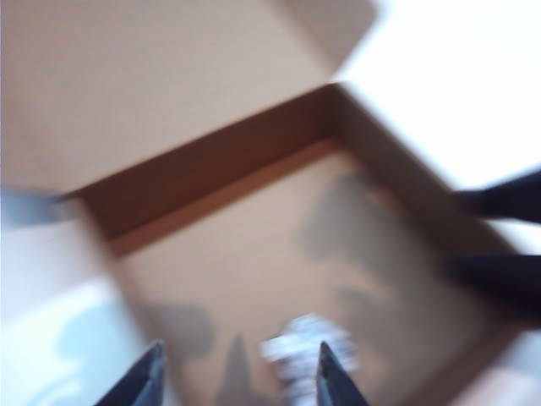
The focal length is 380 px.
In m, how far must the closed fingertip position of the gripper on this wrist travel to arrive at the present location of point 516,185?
0.14

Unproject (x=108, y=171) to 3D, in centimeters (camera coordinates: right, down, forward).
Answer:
(-9.6, -1.9, 21.9)

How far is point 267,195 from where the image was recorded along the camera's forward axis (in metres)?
0.29

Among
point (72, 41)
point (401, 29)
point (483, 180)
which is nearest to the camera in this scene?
point (72, 41)

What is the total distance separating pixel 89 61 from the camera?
0.831 feet

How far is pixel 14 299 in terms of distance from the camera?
23.5 cm

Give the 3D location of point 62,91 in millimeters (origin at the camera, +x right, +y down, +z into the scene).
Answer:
(-135, -70, 242)

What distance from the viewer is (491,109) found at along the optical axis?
14.26 inches

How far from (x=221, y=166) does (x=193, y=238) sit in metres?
0.05

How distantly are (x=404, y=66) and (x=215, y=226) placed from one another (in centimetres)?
25.0

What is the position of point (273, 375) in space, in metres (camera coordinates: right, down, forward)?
(-0.003, 0.102, 0.229)

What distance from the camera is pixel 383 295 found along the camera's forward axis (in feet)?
0.85

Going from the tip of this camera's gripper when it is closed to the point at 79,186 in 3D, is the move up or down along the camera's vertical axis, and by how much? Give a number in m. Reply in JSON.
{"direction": "up", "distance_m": 0.047}

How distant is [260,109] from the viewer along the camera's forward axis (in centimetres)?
25.1

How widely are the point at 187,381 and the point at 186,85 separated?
0.19 m

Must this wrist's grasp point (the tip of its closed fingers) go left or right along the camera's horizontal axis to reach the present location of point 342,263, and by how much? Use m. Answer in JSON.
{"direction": "right", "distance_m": 0.055}

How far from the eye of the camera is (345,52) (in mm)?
285

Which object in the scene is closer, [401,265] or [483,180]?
[401,265]

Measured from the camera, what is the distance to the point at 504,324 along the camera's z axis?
25.4 centimetres

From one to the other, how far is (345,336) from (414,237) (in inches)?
3.63

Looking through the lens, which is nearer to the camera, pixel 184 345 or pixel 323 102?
pixel 184 345

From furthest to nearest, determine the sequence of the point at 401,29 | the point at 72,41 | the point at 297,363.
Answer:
the point at 401,29 → the point at 72,41 → the point at 297,363

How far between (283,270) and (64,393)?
0.475ft

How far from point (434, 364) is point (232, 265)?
14.3 centimetres

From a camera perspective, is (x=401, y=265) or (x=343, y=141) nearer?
(x=401, y=265)

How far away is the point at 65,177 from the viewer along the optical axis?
211 mm

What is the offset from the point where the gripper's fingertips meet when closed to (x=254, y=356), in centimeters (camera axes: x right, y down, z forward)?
(-0.5, 5.4, 13.8)
